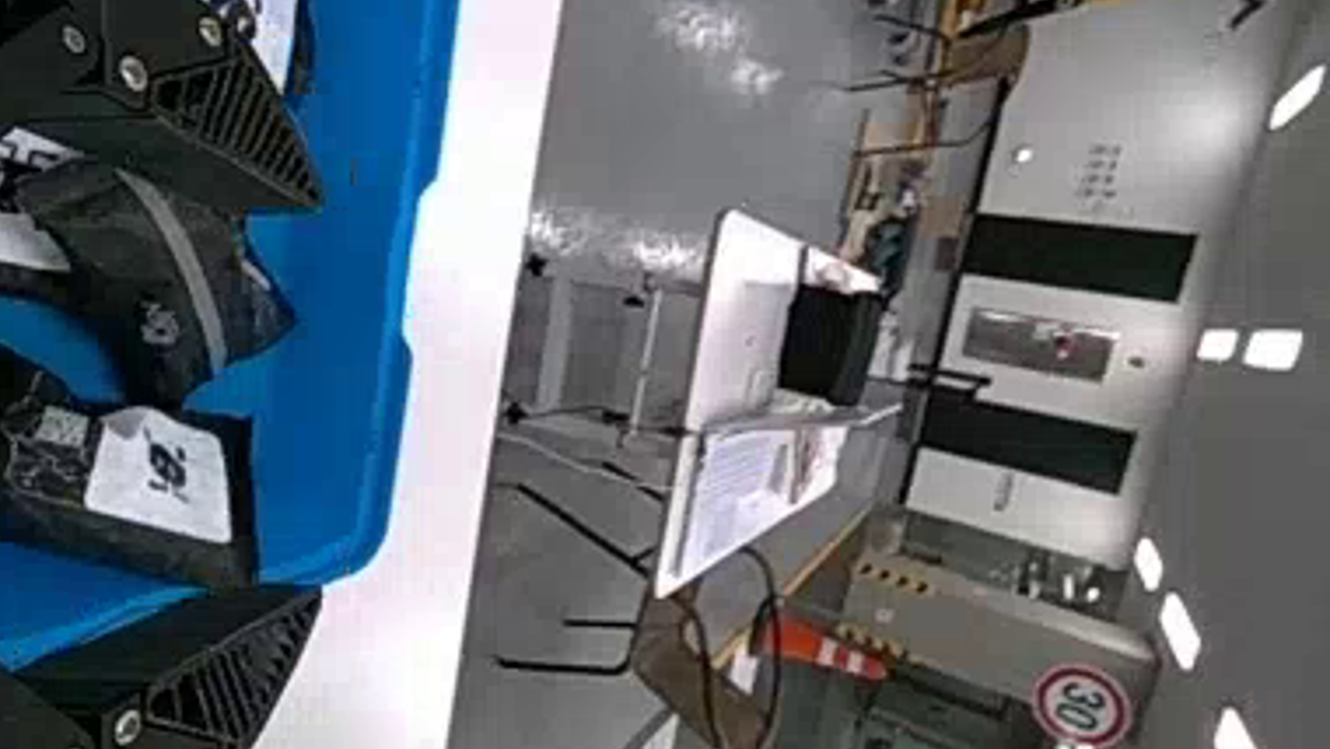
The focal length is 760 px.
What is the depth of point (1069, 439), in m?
8.02
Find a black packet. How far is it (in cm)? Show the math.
Pixel: (110, 484)
Edges: (84, 559), (120, 406)
Apparent size = sqrt((120 - 84)^2 + (559 - 406)^2) = 157 px
Real size ≈ 5.9 cm
Distance = focal length * real size / apparent size = 760 * 5.9 / 157 = 28.6 cm
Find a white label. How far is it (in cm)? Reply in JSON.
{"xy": [159, 481], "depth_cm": 29.8}
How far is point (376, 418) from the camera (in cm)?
38.9
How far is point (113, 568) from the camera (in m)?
0.31
